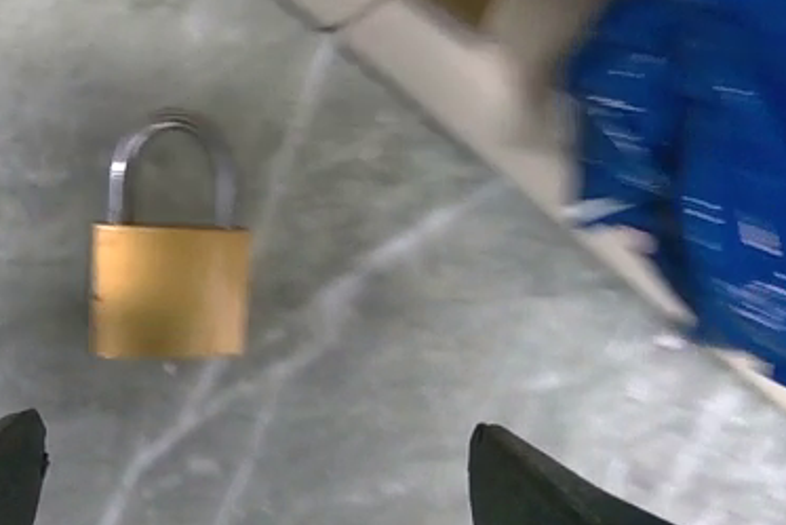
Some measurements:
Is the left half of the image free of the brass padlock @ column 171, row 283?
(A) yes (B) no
(B)
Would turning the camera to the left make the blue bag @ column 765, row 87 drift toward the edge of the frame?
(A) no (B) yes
(B)
